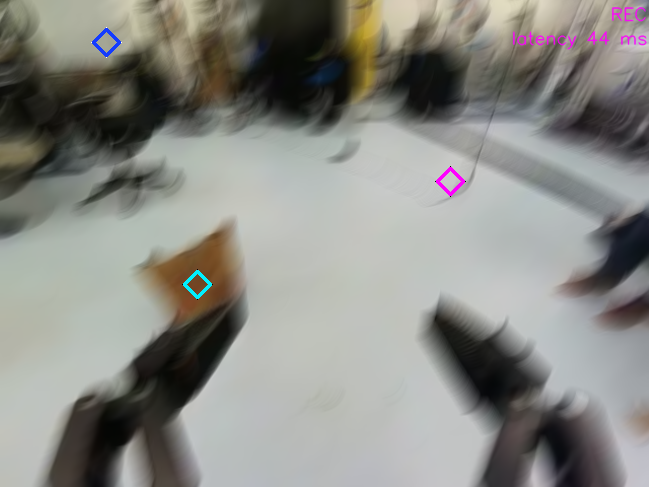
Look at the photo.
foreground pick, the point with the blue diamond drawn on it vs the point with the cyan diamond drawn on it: The point with the cyan diamond drawn on it
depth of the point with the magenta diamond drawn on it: 2.45 meters
